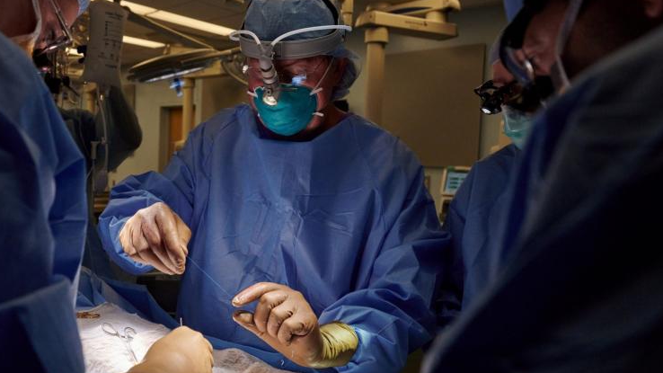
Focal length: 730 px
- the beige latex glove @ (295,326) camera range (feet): 4
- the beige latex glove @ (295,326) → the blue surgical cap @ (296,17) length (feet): 2
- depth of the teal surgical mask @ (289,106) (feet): 5
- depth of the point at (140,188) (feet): 5
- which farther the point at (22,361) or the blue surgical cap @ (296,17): blue surgical cap @ (296,17)
